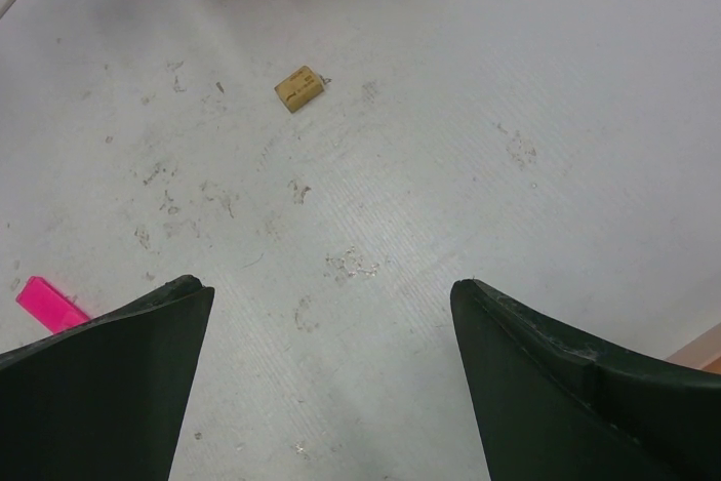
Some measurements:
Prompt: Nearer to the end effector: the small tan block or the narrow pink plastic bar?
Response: The small tan block.

